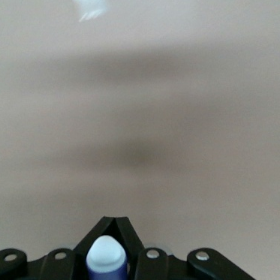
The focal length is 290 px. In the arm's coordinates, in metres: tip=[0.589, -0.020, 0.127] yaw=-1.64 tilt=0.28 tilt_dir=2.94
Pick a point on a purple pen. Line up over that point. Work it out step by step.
Purple pen: pixel (107, 261)
Where the gripper would land: (126, 137)
Offset right in the image ≈ 0.002 m
Offset up in the image ≈ 0.025 m, ignoring height (the point only appears below the landing spot because of the viewpoint)
Image right, in the arm's axes = (cos(yaw), sin(yaw)) = (cos(-1.64), sin(-1.64)) = (-0.069, -0.998)
Image up, in the arm's axes = (-sin(yaw), cos(yaw)) = (0.998, -0.069)
Move = offset right * image right + offset up * image up = 0.002 * (-0.069, -0.998) + 0.025 * (0.998, -0.069) = (0.025, -0.004) m
Goal = tip + move = (0.589, -0.020) + (0.025, -0.004) = (0.614, -0.024) m
Distance to move = sqrt(0.025^2 + (-0.004)^2) = 0.025 m
Lined up to begin with (within 0.02 m)? 0.025 >= 0.02, so no
